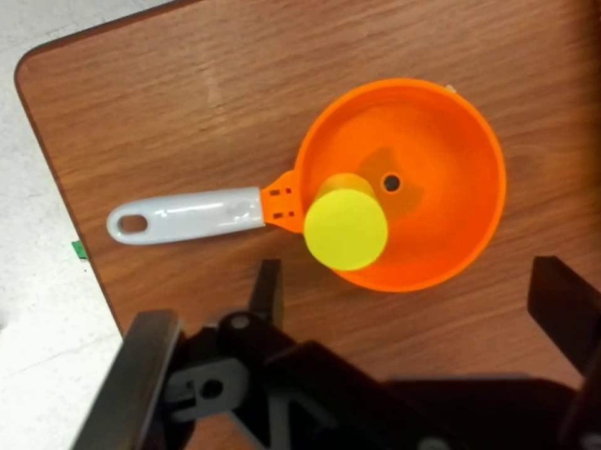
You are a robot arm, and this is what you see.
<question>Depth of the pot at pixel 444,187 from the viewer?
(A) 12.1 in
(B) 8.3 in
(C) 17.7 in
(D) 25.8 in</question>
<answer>B</answer>
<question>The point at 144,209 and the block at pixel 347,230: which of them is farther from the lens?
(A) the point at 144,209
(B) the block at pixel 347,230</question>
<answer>A</answer>
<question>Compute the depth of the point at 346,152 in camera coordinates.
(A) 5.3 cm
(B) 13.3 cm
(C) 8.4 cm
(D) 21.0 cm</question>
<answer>D</answer>
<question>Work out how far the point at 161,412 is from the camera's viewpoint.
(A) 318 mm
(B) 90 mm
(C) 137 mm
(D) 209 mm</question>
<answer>B</answer>
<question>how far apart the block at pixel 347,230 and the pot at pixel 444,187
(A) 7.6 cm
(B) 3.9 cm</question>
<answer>A</answer>
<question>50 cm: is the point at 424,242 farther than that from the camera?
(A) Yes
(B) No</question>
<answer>B</answer>
